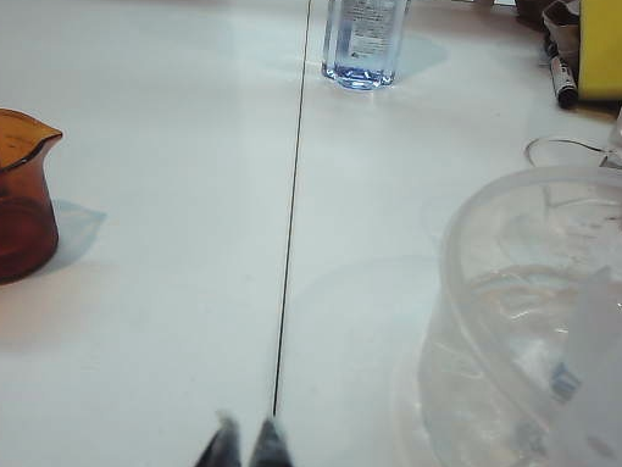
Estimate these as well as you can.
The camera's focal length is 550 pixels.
Which of these two is further from the camera: pixel <357, 422>, pixel <275, 284>?
pixel <275, 284>
checking depth order, pixel <488, 362> or pixel <620, 242> nearer the camera?
pixel <488, 362>
Tell me how far it is between pixel <357, 422> and pixel <490, 460>. Answer in m. Just the number.
0.050
